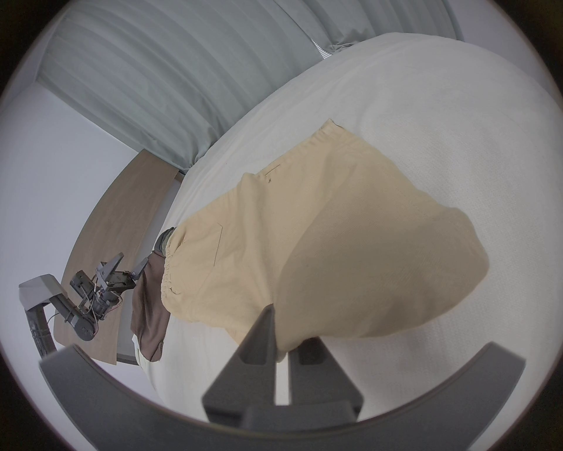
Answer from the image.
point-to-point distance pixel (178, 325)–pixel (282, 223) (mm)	337
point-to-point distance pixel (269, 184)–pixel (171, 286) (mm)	265
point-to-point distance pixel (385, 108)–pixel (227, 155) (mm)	556
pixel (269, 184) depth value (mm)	221
